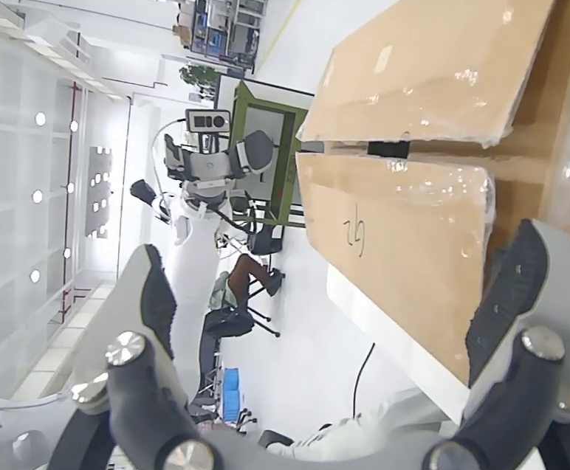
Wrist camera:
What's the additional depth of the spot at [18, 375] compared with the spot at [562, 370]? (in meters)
approximately 5.20 m
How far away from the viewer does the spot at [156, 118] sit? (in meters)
approximately 6.33 m
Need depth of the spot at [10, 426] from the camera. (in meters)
approximately 0.48 m
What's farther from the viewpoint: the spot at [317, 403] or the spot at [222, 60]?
the spot at [222, 60]
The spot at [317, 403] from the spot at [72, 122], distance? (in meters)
approximately 6.37 m
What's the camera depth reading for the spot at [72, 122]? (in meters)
approximately 6.43 m
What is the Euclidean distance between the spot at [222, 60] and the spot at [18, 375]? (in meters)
approximately 5.45 m
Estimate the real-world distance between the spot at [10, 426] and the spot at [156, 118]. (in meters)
approximately 6.54 m
